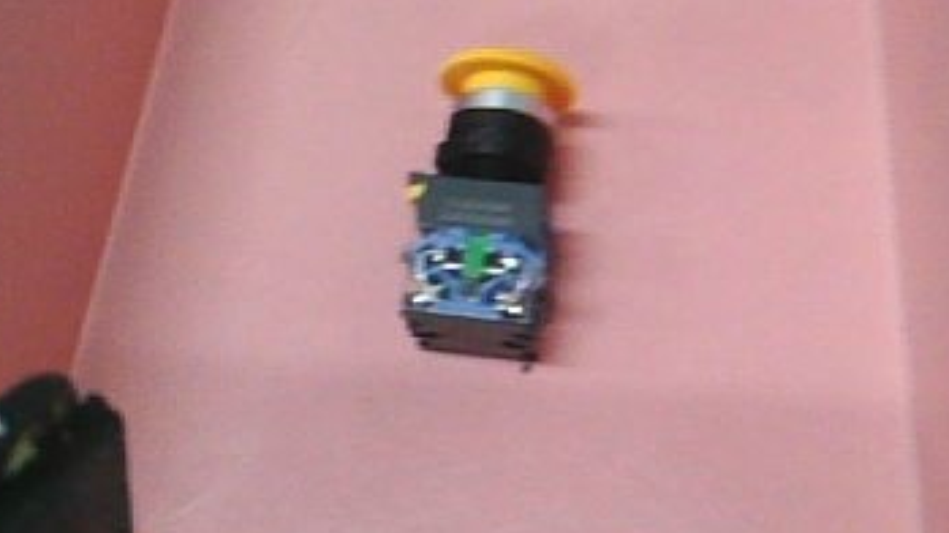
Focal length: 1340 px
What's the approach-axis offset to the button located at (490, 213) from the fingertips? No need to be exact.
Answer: About 21 cm
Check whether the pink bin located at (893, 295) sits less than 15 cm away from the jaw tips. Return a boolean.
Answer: False
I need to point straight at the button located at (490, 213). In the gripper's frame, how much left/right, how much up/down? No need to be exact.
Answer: 1 cm to the left, 8 cm down
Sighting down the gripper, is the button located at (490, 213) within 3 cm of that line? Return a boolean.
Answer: False
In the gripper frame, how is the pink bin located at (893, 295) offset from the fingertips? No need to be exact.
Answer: 9 cm to the right, 10 cm down, 22 cm forward
